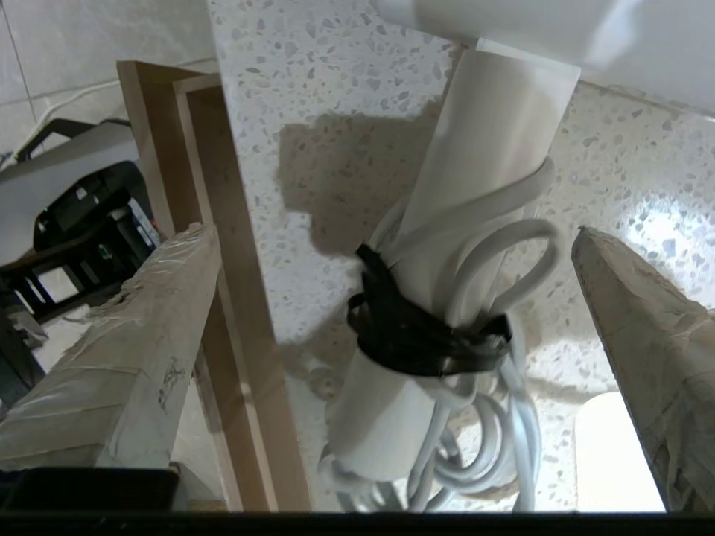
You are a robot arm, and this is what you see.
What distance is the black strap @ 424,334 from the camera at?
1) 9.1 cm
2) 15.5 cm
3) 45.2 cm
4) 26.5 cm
2) 15.5 cm

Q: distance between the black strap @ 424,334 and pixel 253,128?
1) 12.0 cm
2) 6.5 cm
1) 12.0 cm

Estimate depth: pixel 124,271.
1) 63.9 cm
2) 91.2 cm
2) 91.2 cm

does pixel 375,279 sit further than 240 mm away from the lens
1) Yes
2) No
2) No

